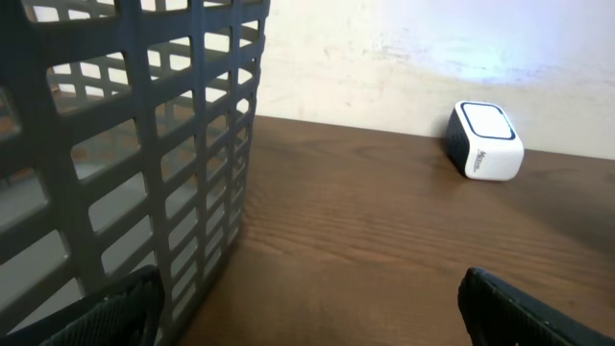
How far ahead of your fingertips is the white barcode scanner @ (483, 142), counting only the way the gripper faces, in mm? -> 358
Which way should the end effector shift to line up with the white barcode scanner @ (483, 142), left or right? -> right
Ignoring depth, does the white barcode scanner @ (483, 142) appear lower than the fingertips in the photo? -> no
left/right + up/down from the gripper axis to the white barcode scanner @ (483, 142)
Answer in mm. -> right: 257, down: 87
